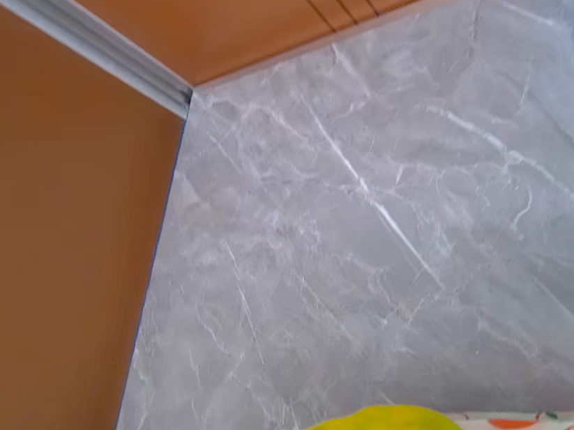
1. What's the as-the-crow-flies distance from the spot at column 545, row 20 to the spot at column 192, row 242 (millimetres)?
531mm.
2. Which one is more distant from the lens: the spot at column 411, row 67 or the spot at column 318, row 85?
The spot at column 318, row 85.
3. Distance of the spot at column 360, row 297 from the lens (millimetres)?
492mm.
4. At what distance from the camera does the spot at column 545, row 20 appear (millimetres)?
451mm.
